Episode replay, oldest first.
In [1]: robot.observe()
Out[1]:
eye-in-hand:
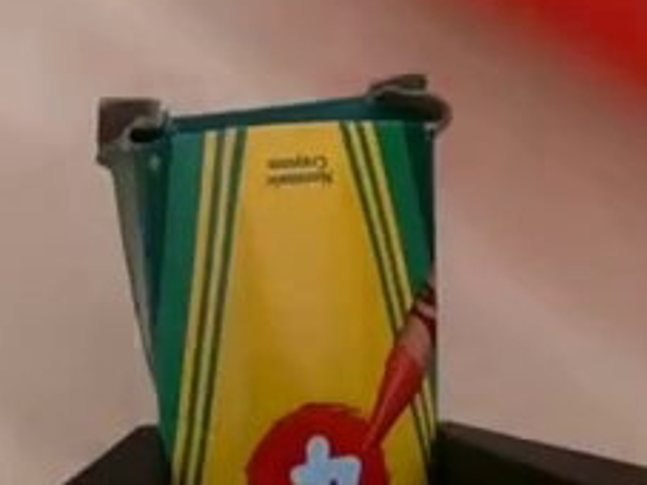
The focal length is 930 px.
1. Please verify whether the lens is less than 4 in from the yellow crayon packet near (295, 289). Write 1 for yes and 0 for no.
1
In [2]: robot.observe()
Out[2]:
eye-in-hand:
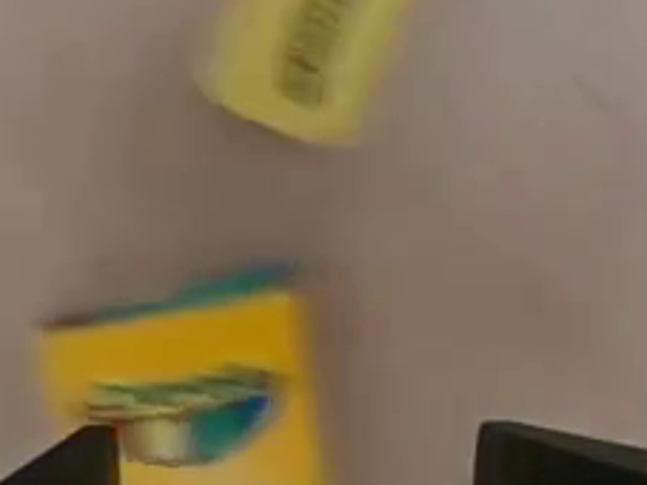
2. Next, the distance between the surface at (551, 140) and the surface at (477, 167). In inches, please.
The 3D distance between the surface at (551, 140) and the surface at (477, 167) comes to 0.4 in.
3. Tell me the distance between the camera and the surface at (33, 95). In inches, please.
From the lens, the surface at (33, 95) is about 5.1 in away.
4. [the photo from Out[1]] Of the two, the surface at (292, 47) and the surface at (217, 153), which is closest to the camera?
Of the surface at (292, 47) and the surface at (217, 153), the lower depth value goes to the surface at (217, 153).
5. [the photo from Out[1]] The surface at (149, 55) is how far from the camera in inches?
The depth of the surface at (149, 55) is 8.2 in.
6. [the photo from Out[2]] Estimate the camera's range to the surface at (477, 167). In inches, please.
The surface at (477, 167) appears at a camera distance of 5.4 in.
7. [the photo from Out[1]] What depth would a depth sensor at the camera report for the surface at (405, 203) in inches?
Measured from the camera, the surface at (405, 203) is 3.6 in away.
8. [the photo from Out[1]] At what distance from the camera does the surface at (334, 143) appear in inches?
Seen from the camera, the surface at (334, 143) lies at a depth of 3.5 in.
